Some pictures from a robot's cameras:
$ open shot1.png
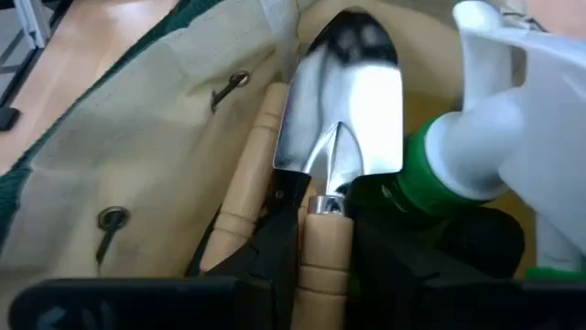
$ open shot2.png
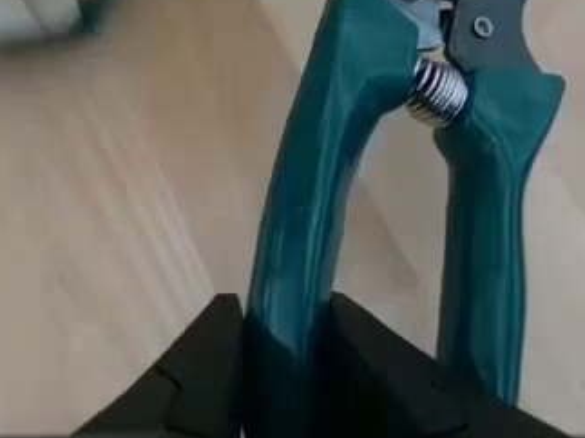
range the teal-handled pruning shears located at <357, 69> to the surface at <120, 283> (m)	0.088
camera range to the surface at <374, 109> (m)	0.102
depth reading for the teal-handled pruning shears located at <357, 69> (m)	0.100
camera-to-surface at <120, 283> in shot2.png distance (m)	0.152
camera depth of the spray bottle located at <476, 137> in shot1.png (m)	0.085
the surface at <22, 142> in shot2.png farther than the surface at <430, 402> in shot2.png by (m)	0.099
